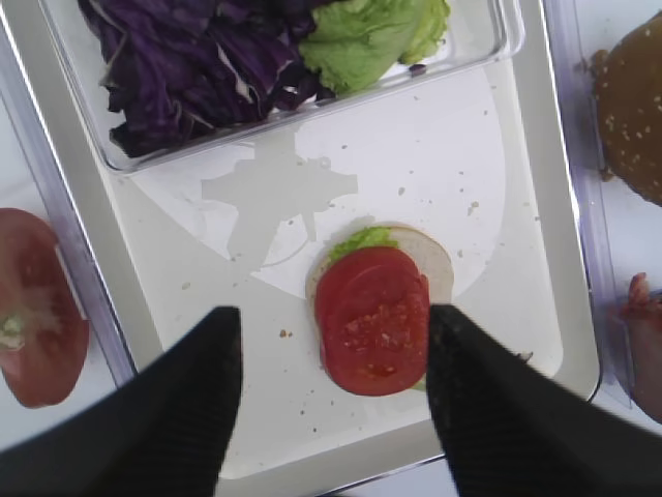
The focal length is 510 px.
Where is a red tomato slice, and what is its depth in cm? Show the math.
Position in the image: (44, 333)
Edges: (44, 223), (44, 405)
Size in pixels = 405 − 223 = 182 px
Physical size ≈ 8.9 cm
Distance from the camera = focal length × physical size / size in pixels = 510 × 8.9 / 182 = 24.9 cm
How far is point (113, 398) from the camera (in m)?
0.079
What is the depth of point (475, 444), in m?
0.088
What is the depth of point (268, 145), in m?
0.277
